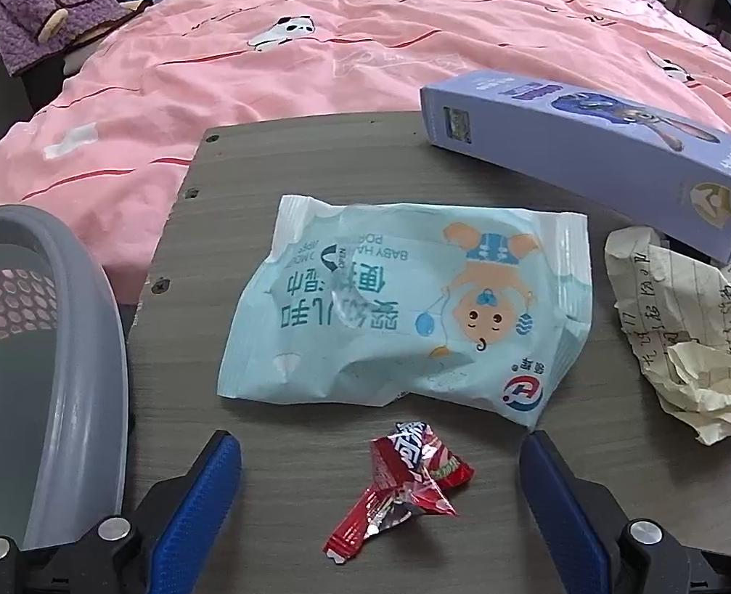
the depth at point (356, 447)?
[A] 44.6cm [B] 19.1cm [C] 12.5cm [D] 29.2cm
C
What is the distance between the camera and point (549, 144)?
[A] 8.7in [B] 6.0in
B
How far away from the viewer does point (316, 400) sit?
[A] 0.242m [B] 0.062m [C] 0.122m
C
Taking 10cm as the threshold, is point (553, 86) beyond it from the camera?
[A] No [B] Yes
B
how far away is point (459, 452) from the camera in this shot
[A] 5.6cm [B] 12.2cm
B
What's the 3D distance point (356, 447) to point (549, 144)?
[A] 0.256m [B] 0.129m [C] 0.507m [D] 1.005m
B
